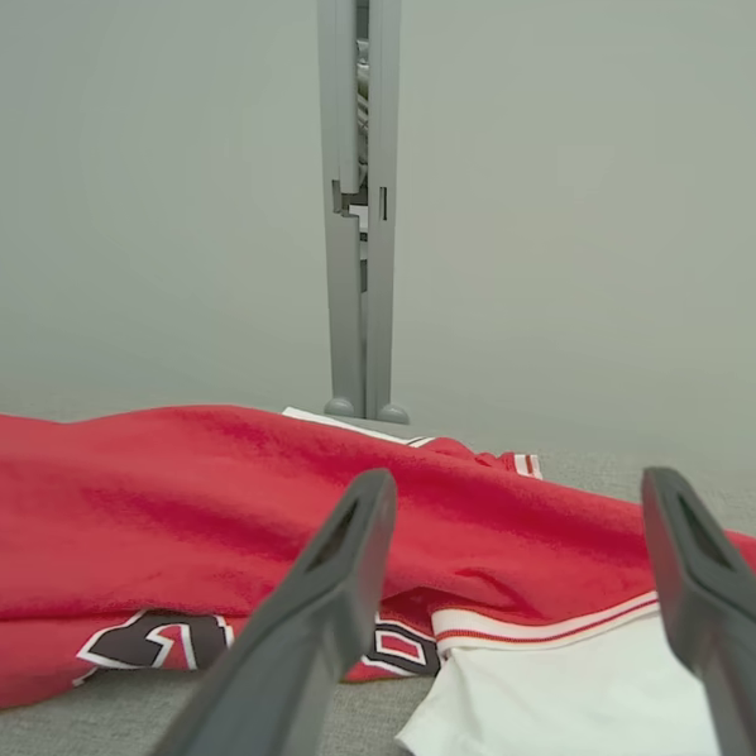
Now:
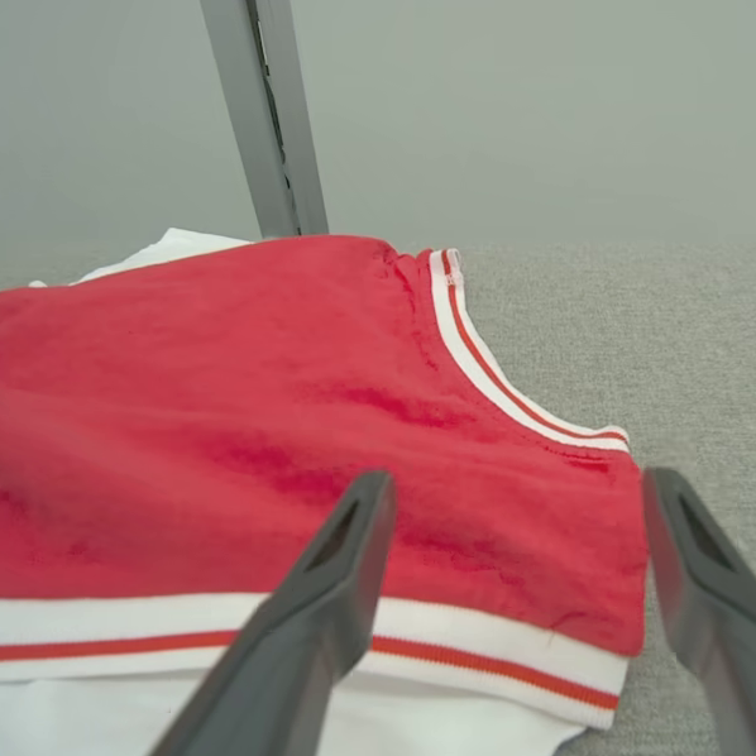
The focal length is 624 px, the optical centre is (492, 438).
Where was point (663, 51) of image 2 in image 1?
[683, 300]
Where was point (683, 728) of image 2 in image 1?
out of view
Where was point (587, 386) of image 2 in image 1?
hidden
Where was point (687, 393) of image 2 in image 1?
hidden
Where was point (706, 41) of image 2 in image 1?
[718, 296]
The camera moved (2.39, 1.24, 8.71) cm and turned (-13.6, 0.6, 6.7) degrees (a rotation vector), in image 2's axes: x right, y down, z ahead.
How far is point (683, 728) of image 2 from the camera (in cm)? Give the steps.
Same point in image 1: out of view, so can't triangulate
Estimated depth ≈ 14.7 cm
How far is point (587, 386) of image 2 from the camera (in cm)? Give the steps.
Same point in image 1: hidden, so can't triangulate
Estimated depth ≈ 24.5 cm
